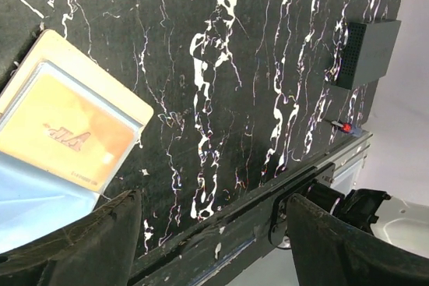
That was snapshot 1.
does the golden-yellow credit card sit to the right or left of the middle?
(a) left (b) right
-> a
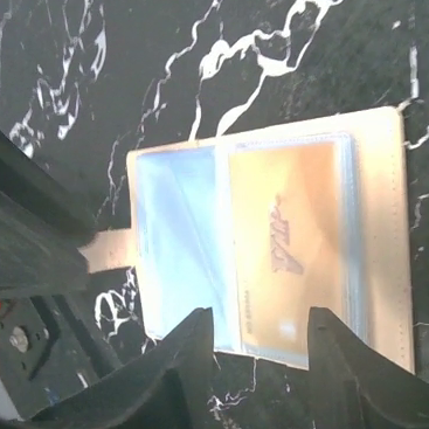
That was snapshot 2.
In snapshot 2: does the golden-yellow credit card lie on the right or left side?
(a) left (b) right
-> b
